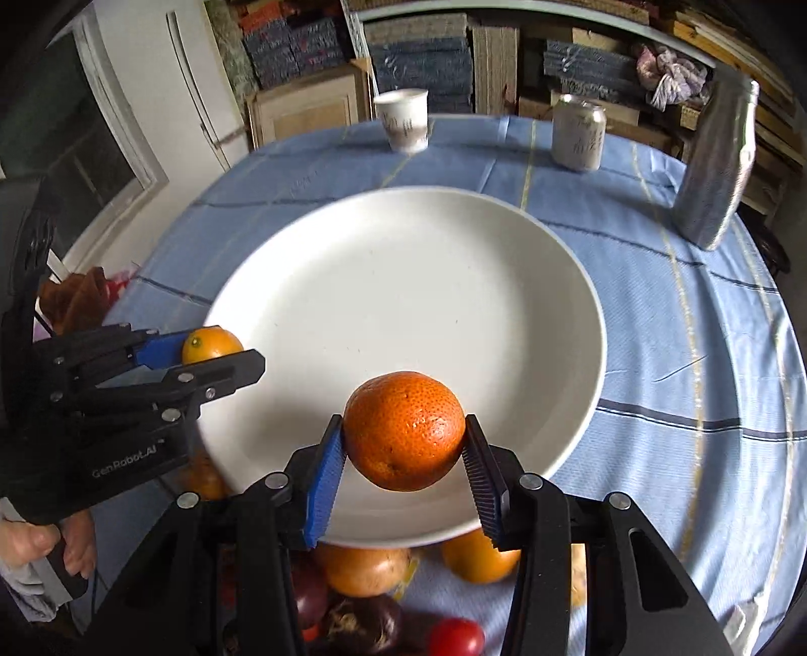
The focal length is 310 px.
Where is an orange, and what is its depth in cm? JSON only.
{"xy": [404, 422], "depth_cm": 9.9}
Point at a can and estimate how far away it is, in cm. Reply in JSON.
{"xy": [578, 121], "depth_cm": 23.7}
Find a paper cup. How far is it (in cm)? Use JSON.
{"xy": [402, 110], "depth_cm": 30.9}
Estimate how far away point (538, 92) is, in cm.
82.4
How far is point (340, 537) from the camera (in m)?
0.107
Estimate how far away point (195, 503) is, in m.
0.060
